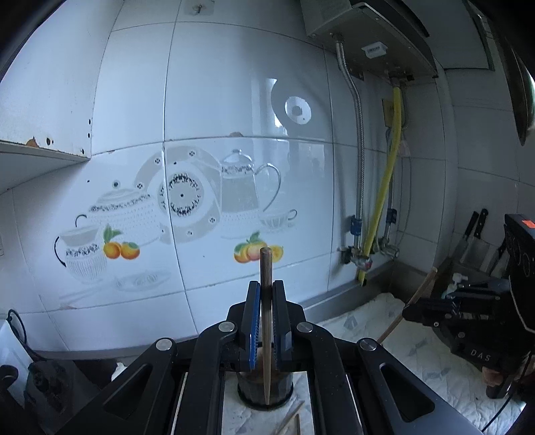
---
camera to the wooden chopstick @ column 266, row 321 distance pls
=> 11.9cm
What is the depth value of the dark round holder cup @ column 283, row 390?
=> 28.6cm
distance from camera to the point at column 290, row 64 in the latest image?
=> 30.8cm
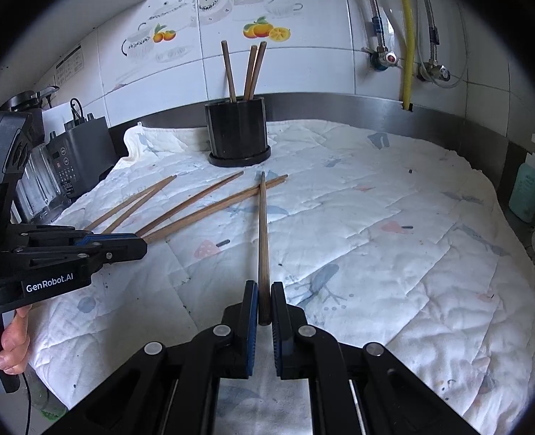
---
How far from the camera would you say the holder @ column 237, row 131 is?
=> 33.2cm
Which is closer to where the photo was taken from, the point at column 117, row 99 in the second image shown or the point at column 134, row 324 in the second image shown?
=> the point at column 134, row 324 in the second image shown
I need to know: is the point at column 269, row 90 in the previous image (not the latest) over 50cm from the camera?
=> no
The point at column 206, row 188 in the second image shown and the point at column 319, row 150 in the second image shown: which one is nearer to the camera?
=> the point at column 206, row 188 in the second image shown
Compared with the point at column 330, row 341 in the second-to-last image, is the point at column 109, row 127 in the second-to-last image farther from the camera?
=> yes
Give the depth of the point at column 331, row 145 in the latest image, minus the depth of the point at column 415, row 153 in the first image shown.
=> -7.7cm
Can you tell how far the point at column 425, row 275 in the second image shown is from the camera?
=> 13.9cm
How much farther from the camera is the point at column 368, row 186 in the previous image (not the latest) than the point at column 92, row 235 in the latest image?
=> 34.6cm
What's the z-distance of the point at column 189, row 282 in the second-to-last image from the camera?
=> 33.4cm
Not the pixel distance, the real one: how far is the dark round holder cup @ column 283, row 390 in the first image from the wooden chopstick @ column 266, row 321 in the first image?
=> 28.2cm
